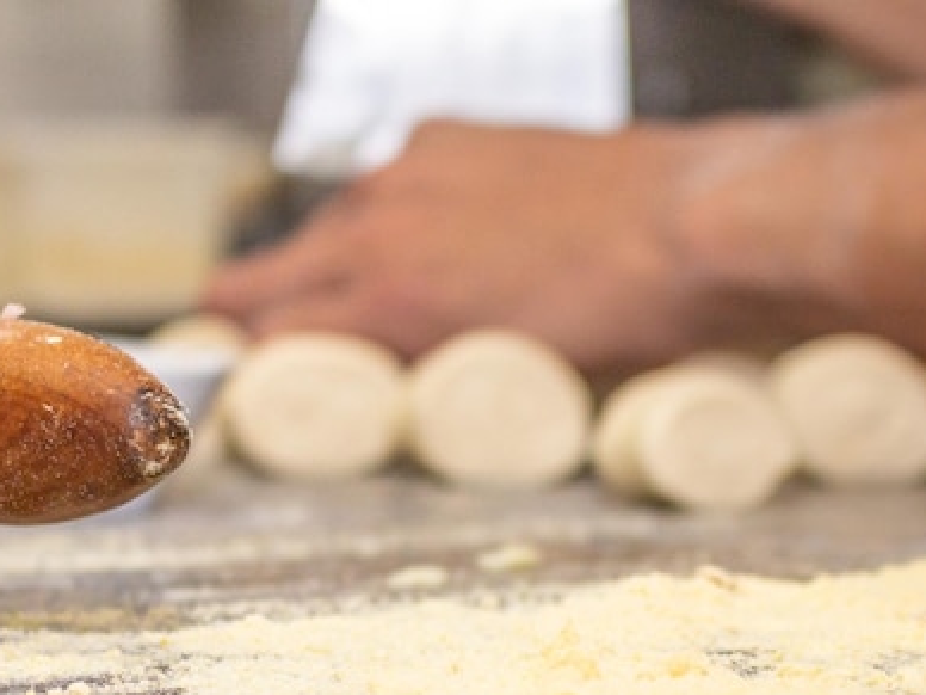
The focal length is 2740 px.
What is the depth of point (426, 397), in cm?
85.6
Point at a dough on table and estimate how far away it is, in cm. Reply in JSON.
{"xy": [693, 438], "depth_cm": 78.5}
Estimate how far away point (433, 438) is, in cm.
85.7
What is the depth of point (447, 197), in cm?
98.2
